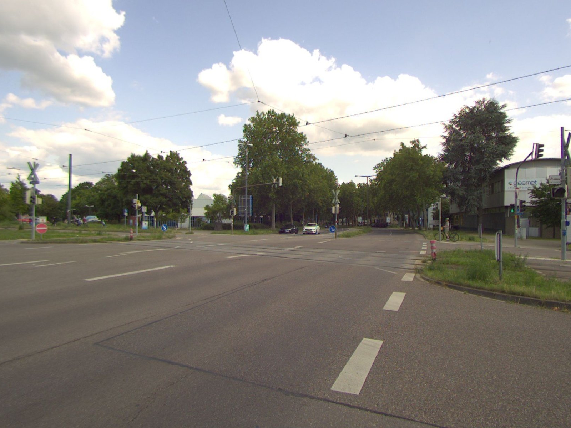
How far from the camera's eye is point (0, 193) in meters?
45.2

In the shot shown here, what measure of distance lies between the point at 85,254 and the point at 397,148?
4509cm

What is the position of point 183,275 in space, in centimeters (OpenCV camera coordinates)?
(-246, 144, 849)

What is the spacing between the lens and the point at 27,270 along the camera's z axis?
29.4 feet

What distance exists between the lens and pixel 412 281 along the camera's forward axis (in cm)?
802

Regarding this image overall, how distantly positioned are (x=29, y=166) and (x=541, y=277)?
2881cm

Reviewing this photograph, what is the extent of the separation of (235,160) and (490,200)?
129ft

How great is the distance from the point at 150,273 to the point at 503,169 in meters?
50.3

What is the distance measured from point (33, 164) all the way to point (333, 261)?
23.2m

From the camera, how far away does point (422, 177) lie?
4751cm

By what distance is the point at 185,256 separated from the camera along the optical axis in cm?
1283

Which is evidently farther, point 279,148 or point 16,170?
point 279,148

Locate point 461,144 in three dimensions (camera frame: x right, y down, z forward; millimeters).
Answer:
(23768, -8962, 47326)

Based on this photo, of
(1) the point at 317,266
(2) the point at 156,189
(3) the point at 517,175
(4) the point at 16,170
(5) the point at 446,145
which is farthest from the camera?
(2) the point at 156,189

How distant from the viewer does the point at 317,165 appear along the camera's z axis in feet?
263

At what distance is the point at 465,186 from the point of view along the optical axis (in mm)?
49281

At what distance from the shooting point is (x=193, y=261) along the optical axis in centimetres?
1139

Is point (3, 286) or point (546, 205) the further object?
point (546, 205)

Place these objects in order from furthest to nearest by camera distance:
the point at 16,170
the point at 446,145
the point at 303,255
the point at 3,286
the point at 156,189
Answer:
the point at 156,189 → the point at 446,145 → the point at 16,170 → the point at 303,255 → the point at 3,286

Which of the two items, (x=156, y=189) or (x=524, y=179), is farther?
(x=156, y=189)

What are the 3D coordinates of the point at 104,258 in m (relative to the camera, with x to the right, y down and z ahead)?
(-6.10, 1.44, 11.81)

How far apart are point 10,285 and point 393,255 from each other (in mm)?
12337

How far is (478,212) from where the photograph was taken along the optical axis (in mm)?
49998
